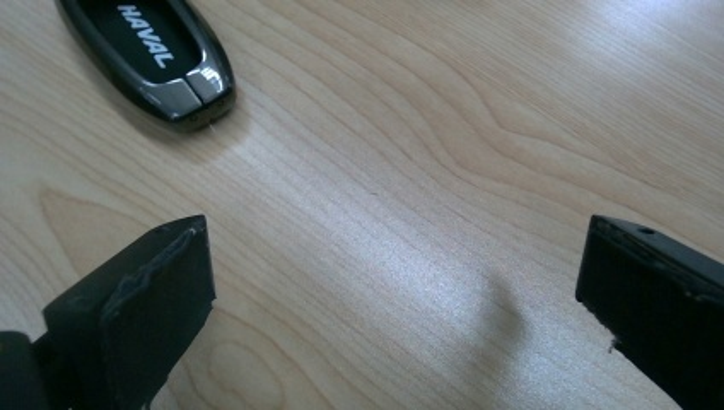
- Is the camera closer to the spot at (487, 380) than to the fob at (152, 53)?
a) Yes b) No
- a)
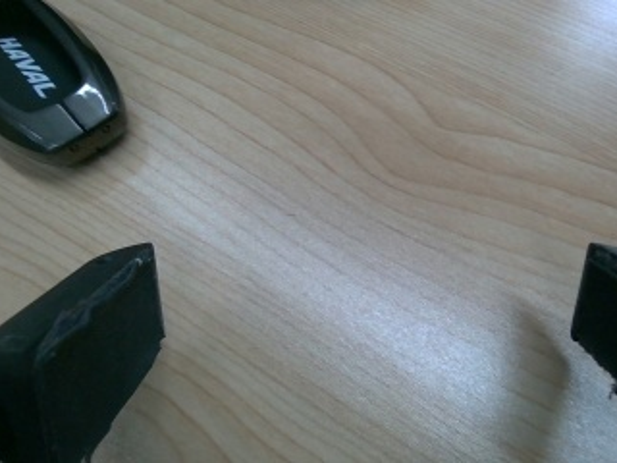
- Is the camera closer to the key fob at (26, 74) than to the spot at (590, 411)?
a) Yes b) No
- b)
